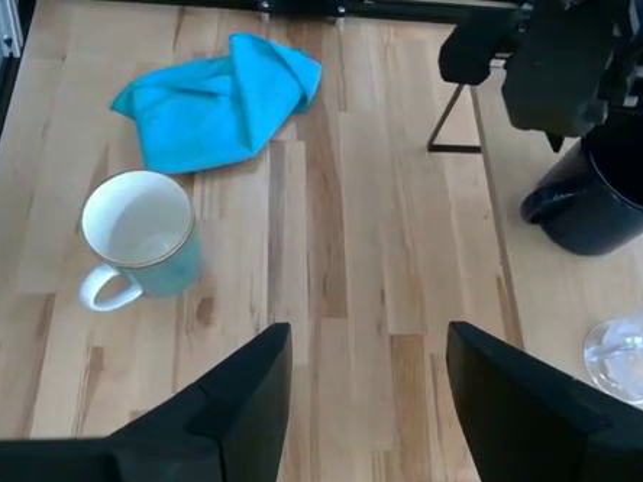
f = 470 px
Of the two, the teal cloth at (x=210, y=106) and the handle at (x=551, y=194), which one is farther back? Tell me briefly.
The teal cloth.
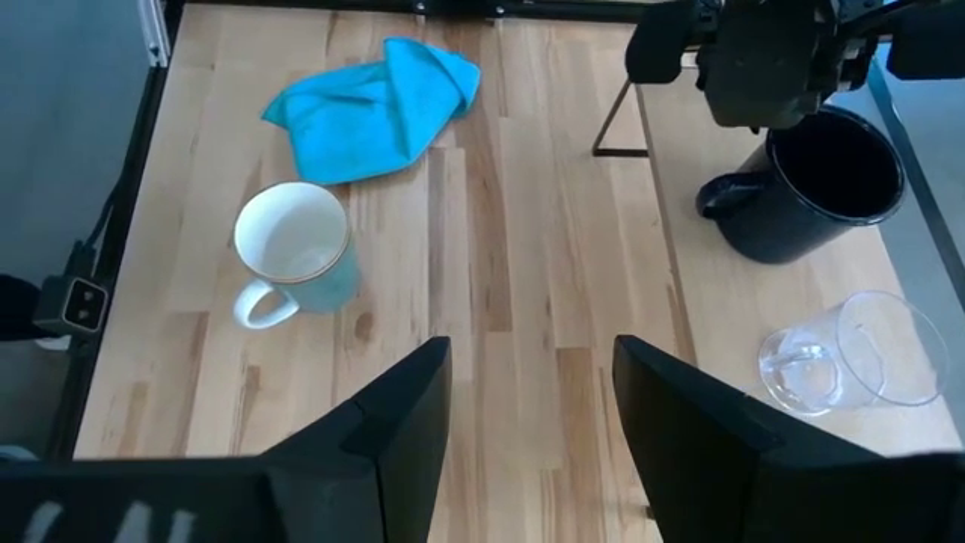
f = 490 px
Of the two, the handle at (x=729, y=190) and the teal cloth at (x=364, y=113), which one is farther back? Tell me briefly.
The teal cloth.
